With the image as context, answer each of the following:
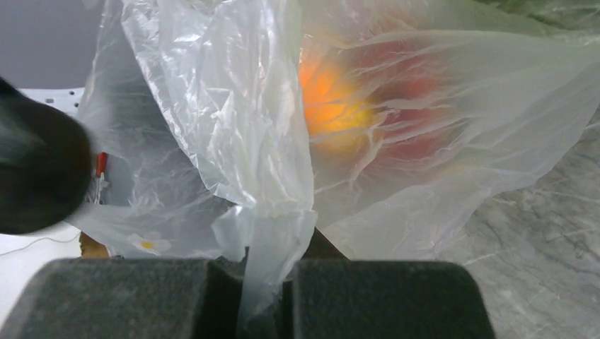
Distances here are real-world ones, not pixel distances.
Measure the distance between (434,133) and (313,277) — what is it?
278mm

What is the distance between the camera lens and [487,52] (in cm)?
26.7

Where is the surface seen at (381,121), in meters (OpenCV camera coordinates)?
(0.070, -0.043, 0.281)

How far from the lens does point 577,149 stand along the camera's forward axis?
0.241 metres

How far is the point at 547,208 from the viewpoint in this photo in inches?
9.95

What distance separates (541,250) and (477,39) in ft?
0.621

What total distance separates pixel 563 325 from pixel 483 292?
0.058 m

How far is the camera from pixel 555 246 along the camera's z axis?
250 millimetres

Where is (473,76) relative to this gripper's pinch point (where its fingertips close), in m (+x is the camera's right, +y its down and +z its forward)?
(0.155, -0.100, 0.121)

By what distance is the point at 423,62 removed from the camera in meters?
0.279

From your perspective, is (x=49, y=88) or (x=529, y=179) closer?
(x=529, y=179)

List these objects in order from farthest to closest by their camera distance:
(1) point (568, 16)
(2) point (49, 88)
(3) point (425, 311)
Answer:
(2) point (49, 88), (1) point (568, 16), (3) point (425, 311)

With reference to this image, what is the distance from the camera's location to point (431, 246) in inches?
11.91

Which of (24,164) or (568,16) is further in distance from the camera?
(568,16)

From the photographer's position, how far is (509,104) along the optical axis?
263 mm

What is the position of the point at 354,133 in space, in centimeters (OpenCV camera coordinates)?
(4.4, -3.1, 27.6)

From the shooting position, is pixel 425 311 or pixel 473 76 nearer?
pixel 425 311

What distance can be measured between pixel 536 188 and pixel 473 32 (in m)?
0.147

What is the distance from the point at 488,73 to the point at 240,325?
0.976 feet

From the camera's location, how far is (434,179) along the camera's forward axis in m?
0.286

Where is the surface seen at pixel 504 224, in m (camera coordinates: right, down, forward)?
(0.178, 0.051, 0.272)

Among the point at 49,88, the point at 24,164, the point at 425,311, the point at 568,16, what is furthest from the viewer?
the point at 49,88

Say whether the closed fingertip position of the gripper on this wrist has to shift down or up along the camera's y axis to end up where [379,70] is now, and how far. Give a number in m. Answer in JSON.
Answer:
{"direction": "up", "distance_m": 0.107}

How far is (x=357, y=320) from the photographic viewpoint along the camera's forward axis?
1.16 inches

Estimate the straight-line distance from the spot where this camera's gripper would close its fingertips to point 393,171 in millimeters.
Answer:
160

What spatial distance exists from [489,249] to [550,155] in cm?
9.6

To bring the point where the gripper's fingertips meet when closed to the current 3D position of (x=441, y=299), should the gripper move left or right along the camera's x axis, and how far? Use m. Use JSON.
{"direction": "right", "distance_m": 0.019}
